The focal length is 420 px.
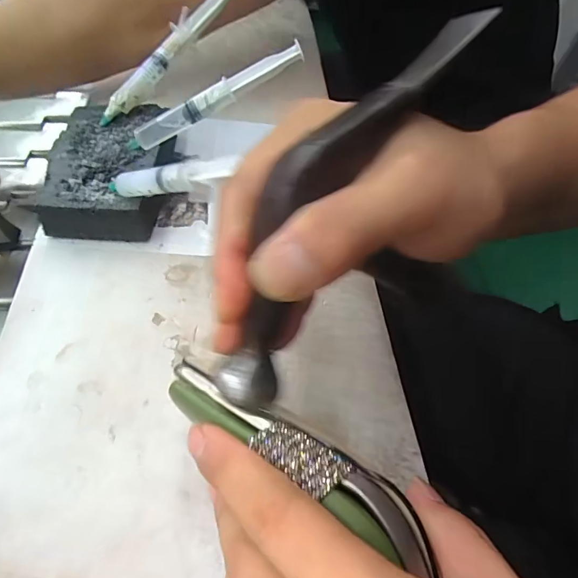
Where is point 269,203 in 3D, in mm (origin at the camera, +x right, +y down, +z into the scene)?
(-7, -30, 149)

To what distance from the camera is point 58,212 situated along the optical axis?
287 mm

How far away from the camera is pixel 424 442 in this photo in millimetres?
486

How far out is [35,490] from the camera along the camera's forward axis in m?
0.214

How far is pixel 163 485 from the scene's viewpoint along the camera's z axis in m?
0.224

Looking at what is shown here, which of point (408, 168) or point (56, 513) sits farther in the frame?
point (56, 513)

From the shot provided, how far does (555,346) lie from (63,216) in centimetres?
48.7

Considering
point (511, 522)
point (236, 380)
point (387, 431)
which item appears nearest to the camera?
point (236, 380)

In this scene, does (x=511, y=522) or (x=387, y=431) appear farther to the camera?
(x=511, y=522)

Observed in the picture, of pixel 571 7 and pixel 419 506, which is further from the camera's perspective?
pixel 571 7

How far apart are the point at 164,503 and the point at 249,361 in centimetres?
11.0

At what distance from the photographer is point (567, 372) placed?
1.489ft

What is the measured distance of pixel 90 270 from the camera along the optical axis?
29.6cm

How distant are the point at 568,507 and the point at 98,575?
44.1cm

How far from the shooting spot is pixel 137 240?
0.313 m

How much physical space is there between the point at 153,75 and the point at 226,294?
27.7 centimetres

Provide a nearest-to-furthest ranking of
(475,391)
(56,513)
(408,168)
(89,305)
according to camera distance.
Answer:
(408,168)
(56,513)
(89,305)
(475,391)

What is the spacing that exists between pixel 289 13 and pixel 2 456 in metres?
0.576

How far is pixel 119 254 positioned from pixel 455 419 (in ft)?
1.319

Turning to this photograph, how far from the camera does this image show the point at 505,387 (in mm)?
478

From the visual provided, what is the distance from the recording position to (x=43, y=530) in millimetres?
205

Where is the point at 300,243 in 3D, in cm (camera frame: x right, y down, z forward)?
(0.4, -1.4, 13.0)

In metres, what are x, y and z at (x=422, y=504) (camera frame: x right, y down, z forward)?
(0.053, 0.085, 0.169)
